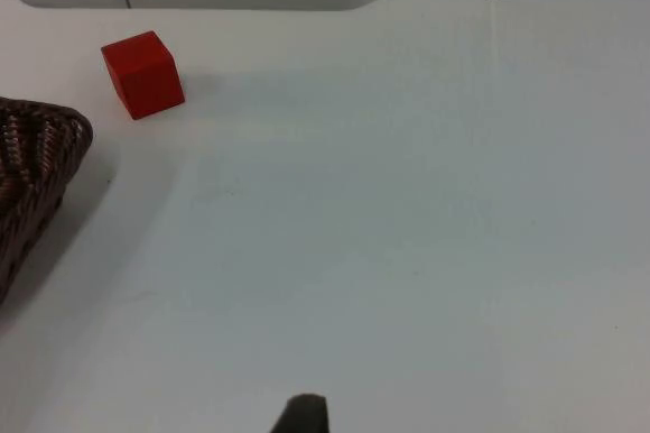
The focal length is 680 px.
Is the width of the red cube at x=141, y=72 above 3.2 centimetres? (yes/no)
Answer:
yes
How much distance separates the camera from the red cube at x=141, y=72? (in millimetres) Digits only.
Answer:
580
